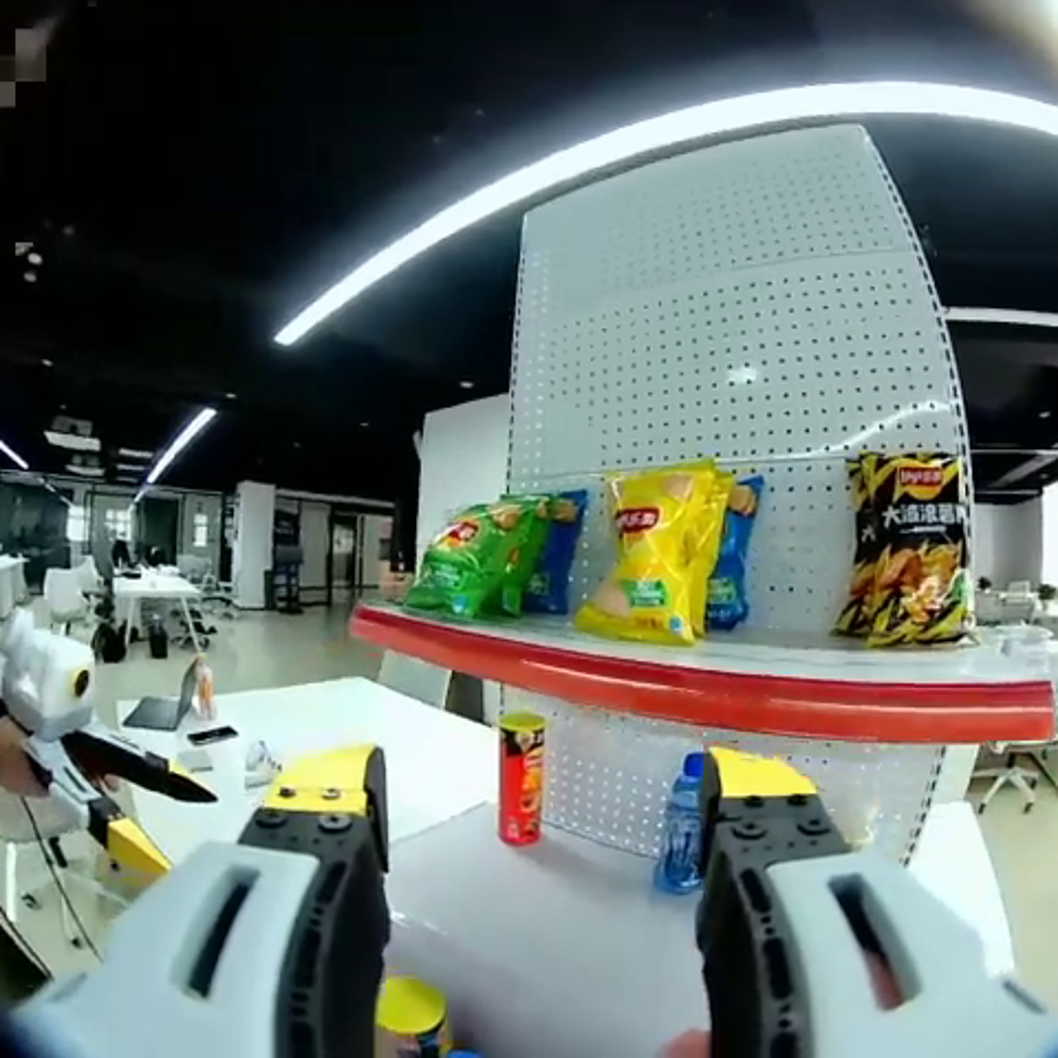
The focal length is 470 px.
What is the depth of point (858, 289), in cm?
45.6
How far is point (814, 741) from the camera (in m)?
0.470
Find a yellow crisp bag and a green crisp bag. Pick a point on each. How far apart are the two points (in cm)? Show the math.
Yellow crisp bag: pixel (642, 605), depth ≈ 40.7 cm
Green crisp bag: pixel (461, 578), depth ≈ 51.7 cm
Gap in the image plane ≈ 18.2 cm
Depth gap = 51.7 - 40.7 = 11.0 cm
Distance = sqrt(gap in the image plane^2 + depth gap^2) = sqrt(18.2^2 + 11.0^2) = 21.3 cm
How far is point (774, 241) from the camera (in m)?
0.525
